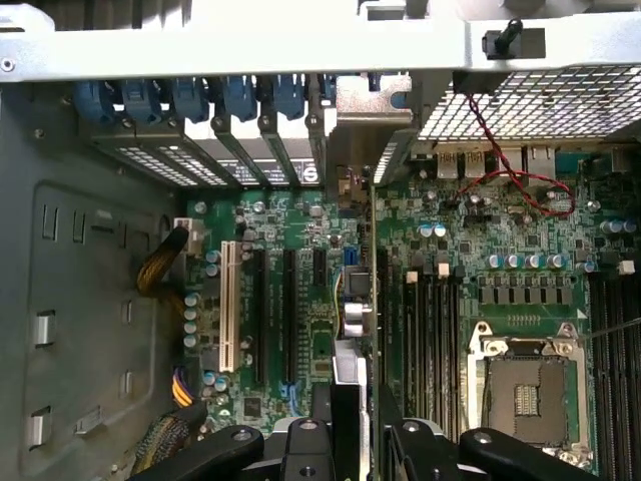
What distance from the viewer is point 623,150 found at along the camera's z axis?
0.243 metres

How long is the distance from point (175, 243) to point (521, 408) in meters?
0.243

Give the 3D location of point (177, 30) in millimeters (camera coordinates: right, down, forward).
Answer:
(-47, -71, 129)

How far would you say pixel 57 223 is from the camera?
0.536ft

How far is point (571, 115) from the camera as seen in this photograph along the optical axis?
199 mm

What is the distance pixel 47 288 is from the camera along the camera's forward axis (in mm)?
158

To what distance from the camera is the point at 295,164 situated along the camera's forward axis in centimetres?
23.5

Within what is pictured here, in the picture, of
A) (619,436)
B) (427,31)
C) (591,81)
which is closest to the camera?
(427,31)

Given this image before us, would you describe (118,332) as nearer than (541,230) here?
Yes

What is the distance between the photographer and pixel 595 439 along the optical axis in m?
0.254

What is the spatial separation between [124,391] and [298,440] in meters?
0.163

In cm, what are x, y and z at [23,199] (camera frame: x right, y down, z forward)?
(-11.1, -1.7, 14.6)

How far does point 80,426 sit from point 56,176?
0.112 metres

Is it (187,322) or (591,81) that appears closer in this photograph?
(591,81)

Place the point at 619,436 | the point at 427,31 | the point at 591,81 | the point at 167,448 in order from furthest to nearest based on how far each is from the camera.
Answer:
1. the point at 619,436
2. the point at 167,448
3. the point at 591,81
4. the point at 427,31

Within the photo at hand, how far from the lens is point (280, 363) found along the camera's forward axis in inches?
10.59

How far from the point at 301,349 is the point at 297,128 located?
15.6cm

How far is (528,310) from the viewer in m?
0.263

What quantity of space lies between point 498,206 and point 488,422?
14.4cm

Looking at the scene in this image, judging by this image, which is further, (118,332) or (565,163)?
(565,163)

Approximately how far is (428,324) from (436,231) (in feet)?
0.202

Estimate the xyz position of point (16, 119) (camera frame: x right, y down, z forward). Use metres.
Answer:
(-0.111, -0.046, 0.142)

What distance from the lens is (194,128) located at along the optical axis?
0.573 ft
